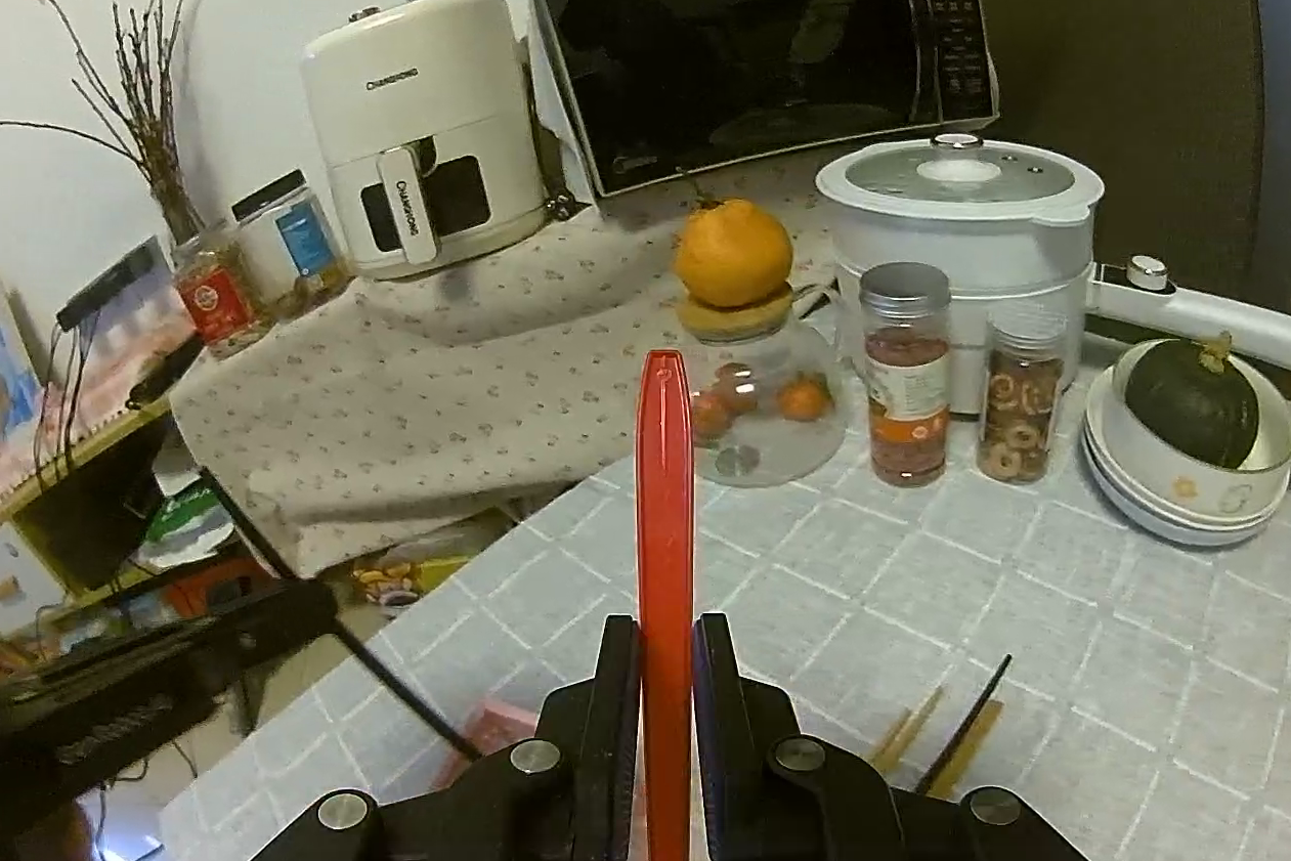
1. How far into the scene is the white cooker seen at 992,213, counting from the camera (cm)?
34.1 centimeters
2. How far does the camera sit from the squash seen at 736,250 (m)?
0.385 meters
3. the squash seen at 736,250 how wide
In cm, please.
7.9 centimeters
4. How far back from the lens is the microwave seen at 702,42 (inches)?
18.4 inches
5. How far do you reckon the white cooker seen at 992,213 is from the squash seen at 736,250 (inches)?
6.7 inches
